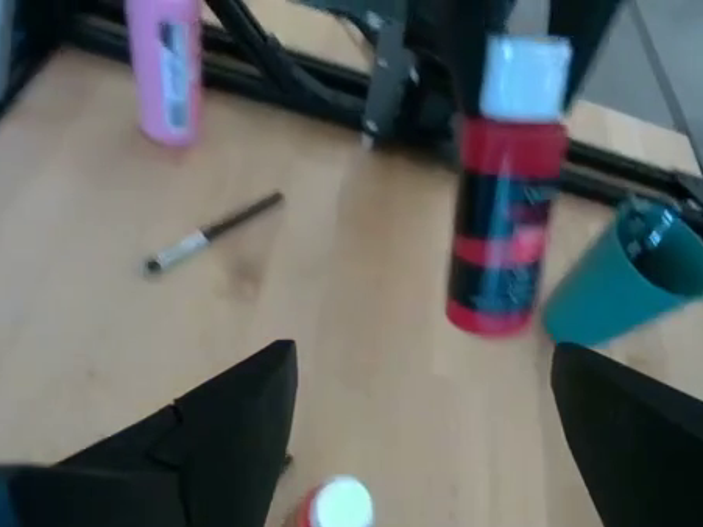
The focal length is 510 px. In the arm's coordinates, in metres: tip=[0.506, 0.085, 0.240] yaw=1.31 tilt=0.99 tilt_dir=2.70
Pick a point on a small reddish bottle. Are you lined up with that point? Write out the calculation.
Small reddish bottle: at (325, 518)
Spot straight below the gripper: (315, 503)
Offset right in the picture: about 0.004 m
Offset up in the picture: about -0.006 m
Picture right, in the arm's axes = (cos(yaw), sin(yaw)) = (cos(1.31), sin(1.31)) = (0.258, 0.966)
Picture up, in the arm's axes = (-sin(yaw), cos(yaw)) = (-0.966, 0.258)
Move = offset right * picture right + offset up * picture up = 0.004 * (0.258, 0.966) + (-0.006) * (-0.966, 0.258) = (0.007, 0.002) m
New position = tip + move = (0.506, 0.085) + (0.007, 0.002) = (0.513, 0.087) m
Length of the move = sqrt(0.007^2 + 0.002^2) = 0.007 m
Lined up (within 0.02 m)? 0.007 < 0.02, so yes
